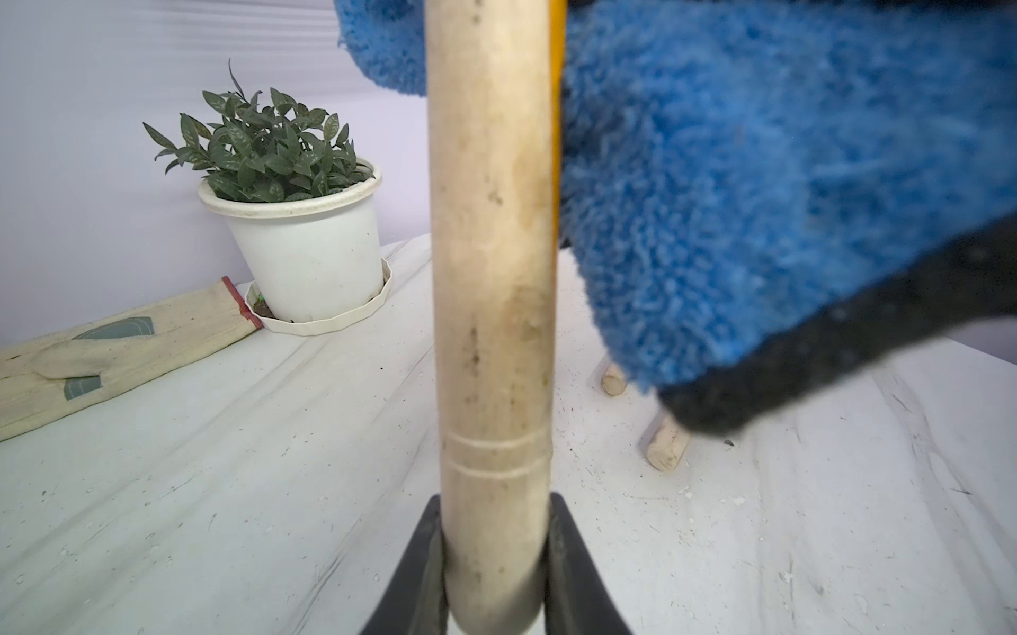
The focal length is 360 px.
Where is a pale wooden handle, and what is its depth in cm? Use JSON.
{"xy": [489, 41], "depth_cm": 5.2}
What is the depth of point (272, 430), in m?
0.302
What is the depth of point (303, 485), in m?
0.266
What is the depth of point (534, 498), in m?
0.066
